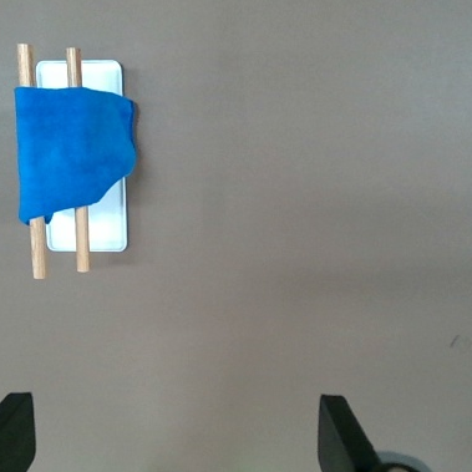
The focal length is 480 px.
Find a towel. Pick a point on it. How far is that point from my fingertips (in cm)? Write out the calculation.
Where the fingertips would meet: at (176, 424), depth ≈ 16.4 cm
Towel: at (76, 150), depth ≈ 50.4 cm
Ahead = object depth - fingertip depth = 50.4 - 16.4 = 34.0 cm
Right of the fingertips ≈ -12.6 cm
Down from the fingertips ≈ -15.8 cm
Distance = √(ahead² + right² + down²) = √(34.0² + (-12.6)² + (-15.8)²) = 39.6 cm
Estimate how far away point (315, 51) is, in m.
0.588
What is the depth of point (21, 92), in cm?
46.8
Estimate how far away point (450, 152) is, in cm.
60.8
